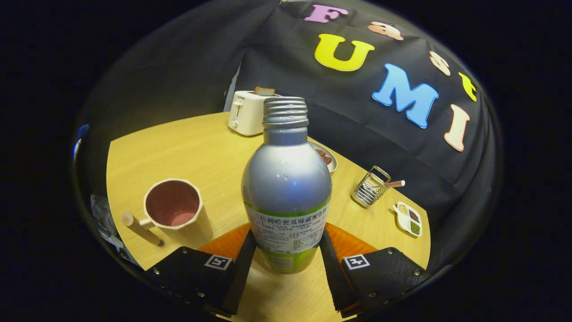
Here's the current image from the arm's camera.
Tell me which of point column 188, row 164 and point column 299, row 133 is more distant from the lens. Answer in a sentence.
Between point column 299, row 133 and point column 188, row 164, the one that lies farther from the camera is point column 188, row 164.

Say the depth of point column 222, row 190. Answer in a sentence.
Relative to the camera, point column 222, row 190 sits at a depth of 30.2 centimeters.

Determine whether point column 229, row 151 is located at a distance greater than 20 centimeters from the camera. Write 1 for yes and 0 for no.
1

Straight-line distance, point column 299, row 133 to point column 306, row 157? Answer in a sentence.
The direct distance between point column 299, row 133 and point column 306, row 157 works out to 1.7 centimeters.

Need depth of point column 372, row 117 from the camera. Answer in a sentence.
From the lens, point column 372, row 117 is about 57.7 centimeters away.

